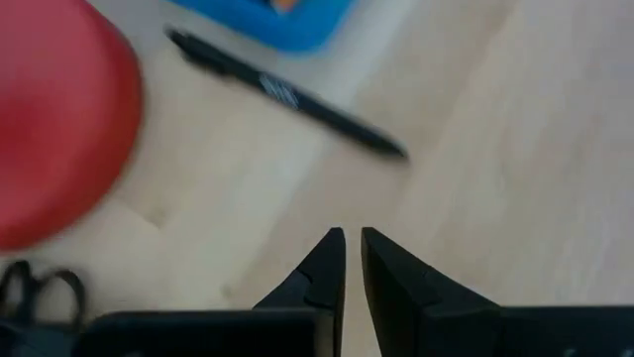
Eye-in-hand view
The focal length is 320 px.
Suppose the frame were flipped horizontally; would the red desk lamp at (59, 129) then be leftward of the thin black pen at (287, 97)?
A. yes B. no
B

If the red desk lamp at (59, 129) and the thin black pen at (287, 97) exchange spots in this image, where does the red desk lamp at (59, 129) sit relative to the thin black pen at (287, 97), right or left?
A. left B. right
B

